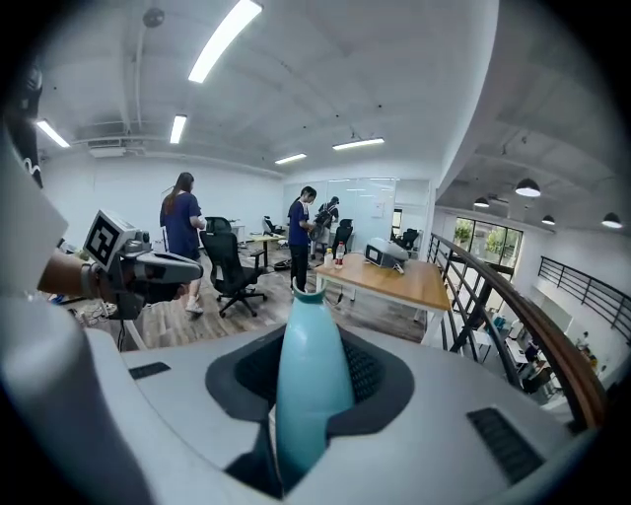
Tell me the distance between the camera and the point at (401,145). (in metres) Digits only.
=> 3.16
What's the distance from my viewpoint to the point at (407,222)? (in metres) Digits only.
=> 5.84
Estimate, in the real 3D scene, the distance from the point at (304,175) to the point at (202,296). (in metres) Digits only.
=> 5.21
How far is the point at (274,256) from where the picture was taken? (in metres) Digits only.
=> 4.09
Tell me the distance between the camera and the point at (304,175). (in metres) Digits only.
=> 5.40
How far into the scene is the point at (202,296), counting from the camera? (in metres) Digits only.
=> 1.93
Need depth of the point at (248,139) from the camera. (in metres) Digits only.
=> 4.08
